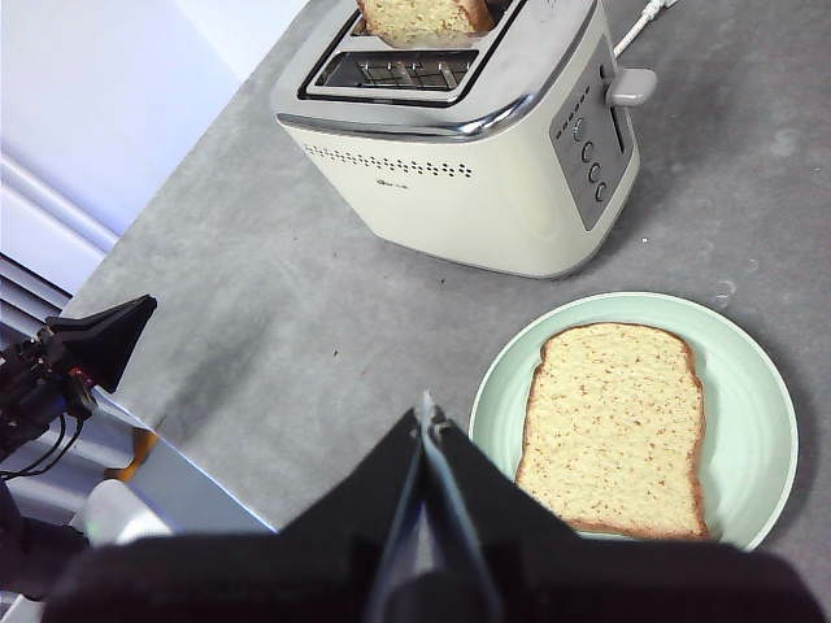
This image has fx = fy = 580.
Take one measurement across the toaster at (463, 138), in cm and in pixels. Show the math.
Physical span ~ 26.7 cm
Opposite edges: (292, 138), (634, 138)
Apparent span = 634 - 292 = 342 px
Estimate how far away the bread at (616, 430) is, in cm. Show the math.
Physical span ~ 11.2 cm
Opposite edges: (523, 430), (703, 430)
Apparent span = 703 - 523 = 180 px
Depth = focal length * physical span / apparent span = 580 * 11.2 / 180 = 36.1 cm
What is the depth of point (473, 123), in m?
0.351
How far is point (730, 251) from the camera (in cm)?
43.5
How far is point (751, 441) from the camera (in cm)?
35.7
